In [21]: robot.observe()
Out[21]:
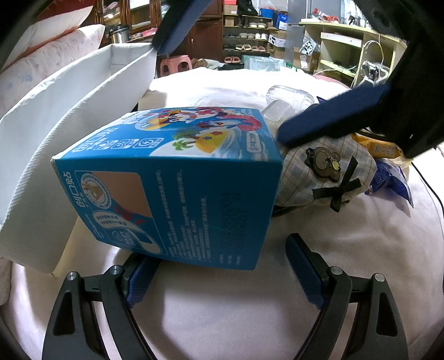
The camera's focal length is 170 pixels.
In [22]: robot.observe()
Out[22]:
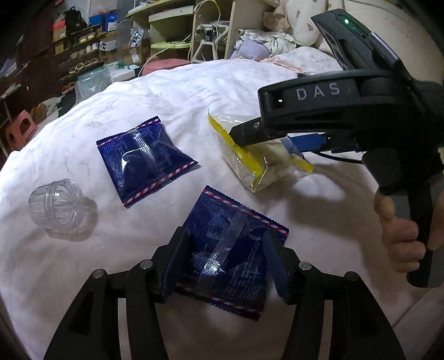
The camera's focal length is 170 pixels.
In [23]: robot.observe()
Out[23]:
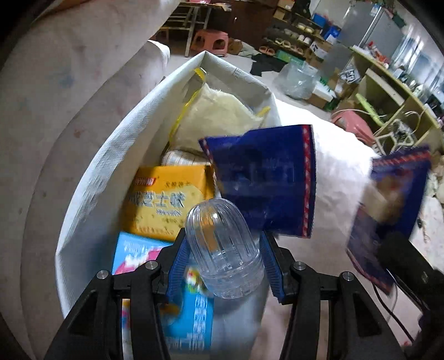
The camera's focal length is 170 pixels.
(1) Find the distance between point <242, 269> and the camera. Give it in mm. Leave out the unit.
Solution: 115
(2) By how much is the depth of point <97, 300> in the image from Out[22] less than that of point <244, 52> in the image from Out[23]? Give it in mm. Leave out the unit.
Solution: 1283
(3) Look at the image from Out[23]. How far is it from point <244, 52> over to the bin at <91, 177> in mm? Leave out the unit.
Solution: 1894
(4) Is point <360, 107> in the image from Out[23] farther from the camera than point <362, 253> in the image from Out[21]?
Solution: Yes.
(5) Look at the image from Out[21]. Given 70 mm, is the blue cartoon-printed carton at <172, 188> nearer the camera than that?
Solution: Yes.
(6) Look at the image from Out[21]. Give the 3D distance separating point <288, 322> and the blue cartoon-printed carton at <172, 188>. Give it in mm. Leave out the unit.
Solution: 90
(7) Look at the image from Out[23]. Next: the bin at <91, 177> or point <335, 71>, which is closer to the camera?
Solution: bin at <91, 177>
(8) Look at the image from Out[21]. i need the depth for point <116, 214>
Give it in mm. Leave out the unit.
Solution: 63
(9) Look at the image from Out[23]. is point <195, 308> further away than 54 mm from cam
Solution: Yes.
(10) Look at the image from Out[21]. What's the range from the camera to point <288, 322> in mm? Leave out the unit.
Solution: 68
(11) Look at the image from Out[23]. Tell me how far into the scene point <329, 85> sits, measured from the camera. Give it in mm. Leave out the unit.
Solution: 1063
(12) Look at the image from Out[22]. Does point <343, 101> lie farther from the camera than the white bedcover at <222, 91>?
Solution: No.
